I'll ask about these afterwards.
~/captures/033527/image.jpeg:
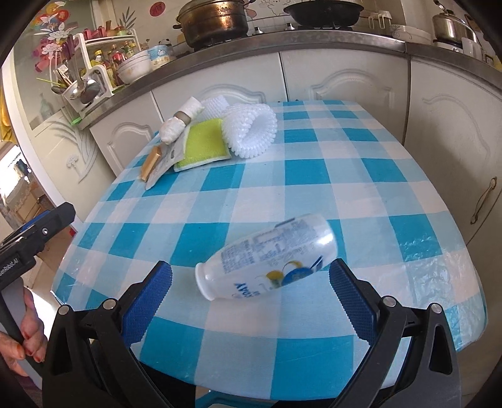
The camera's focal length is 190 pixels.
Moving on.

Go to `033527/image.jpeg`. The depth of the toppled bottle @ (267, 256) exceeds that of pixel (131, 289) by 4.3 centimetres.
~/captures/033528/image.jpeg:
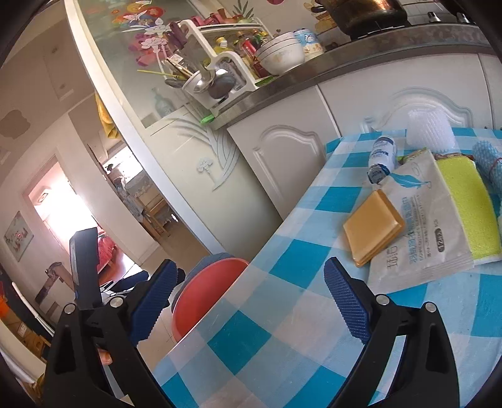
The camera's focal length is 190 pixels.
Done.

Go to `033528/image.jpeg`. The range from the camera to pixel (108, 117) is 50.7 centimetres.
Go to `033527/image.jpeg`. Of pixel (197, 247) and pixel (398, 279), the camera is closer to pixel (398, 279).
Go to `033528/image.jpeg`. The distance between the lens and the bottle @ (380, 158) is 20.5 centimetres.
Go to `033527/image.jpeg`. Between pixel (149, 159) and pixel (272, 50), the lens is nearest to pixel (149, 159).
